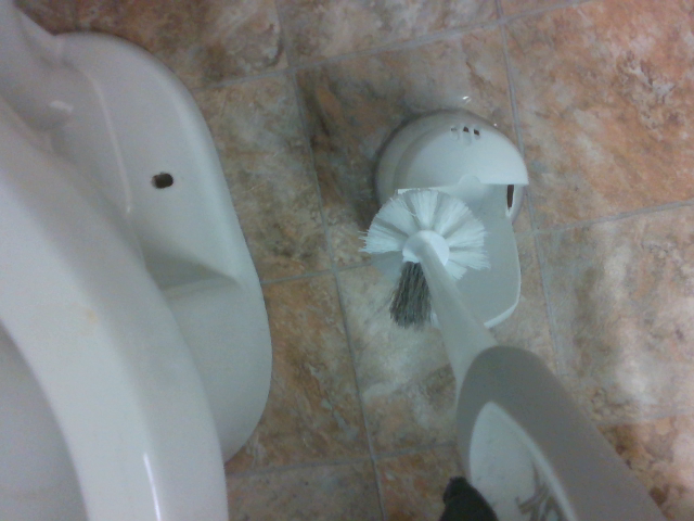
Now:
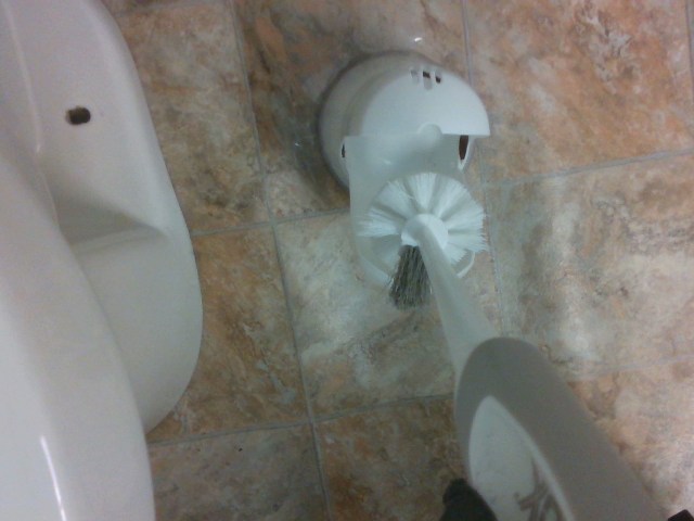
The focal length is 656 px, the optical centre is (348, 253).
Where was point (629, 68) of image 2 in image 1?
[674, 115]
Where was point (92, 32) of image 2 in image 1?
[175, 107]
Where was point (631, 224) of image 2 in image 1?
[684, 266]
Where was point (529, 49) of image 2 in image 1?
[573, 101]
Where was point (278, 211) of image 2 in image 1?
[339, 259]
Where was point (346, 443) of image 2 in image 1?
[407, 481]
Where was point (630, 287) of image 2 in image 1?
[685, 329]
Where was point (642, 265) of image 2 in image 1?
out of view
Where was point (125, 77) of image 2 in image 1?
[202, 145]
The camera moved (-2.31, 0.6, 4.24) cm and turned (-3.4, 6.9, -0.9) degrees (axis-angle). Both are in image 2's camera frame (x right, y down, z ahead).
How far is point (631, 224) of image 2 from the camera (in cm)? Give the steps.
In image 1: (684, 266)
Lens distortion: small
Without the rotation = (684, 266) rotated by (3.4, -6.9, 0.9) degrees = (590, 232)
Shift in x = 590 - 631 = -41 px
Pixels from centre = 590 - 348 = 242 px
Depth = (focal length * move right - pixels from centre * move ahead) / shift = (656 * (-2.31) - 242 * 4.24) / (-41) = (-1515.36 - 1026.08) / (-41) = -2541.44 / (-41) = 62.0 cm
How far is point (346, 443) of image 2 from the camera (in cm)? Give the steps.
In image 1: (407, 481)
Lens distortion: small
Without the rotation = (407, 481) rotated by (3.4, -6.9, 0.9) degrees = (324, 438)
Shift in x = 324 - 346 = -22 px
Pixels from centre = 324 - 348 = -24 px
Depth = (focal length * move right - pixels from centre * move ahead) / shift = (656 * (-2.31) - (-24) * 4.24) / (-22) = (-1515.36 - (-101.76)) / (-22) = -1413.6 / (-22) = 64.3 cm
